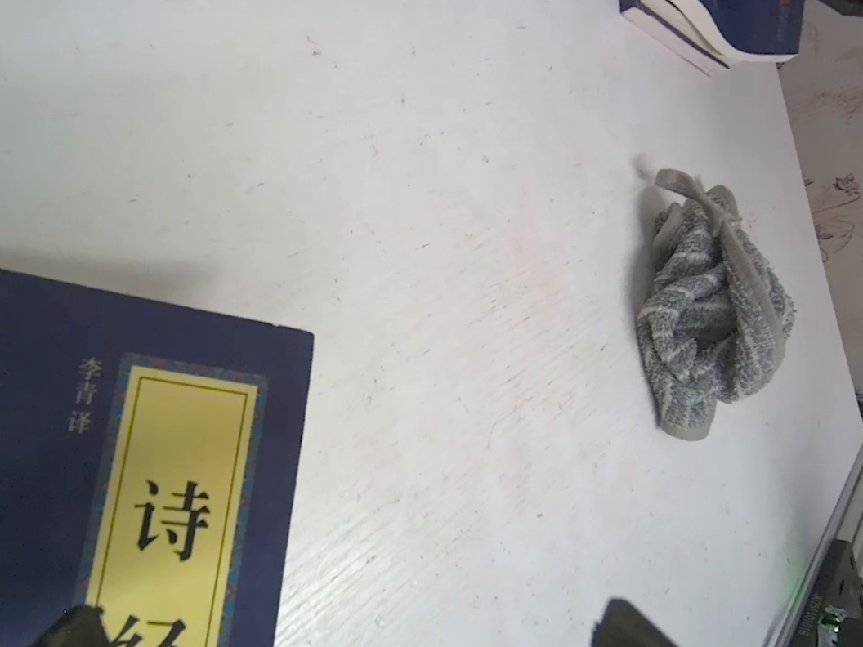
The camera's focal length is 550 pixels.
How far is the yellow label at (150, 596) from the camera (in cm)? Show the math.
Real span ≈ 3.1 cm
Opposite edges: (88, 587), (222, 608)
Span in the image = sqrt((222 - 88)^2 + (608 - 587)^2) = 136 px
Distance from the camera = focal length * real span / span in the image = 550 * 3.1 / 136 = 12.5 cm
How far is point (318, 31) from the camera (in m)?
0.205
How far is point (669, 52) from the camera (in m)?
0.383
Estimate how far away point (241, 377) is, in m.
0.140
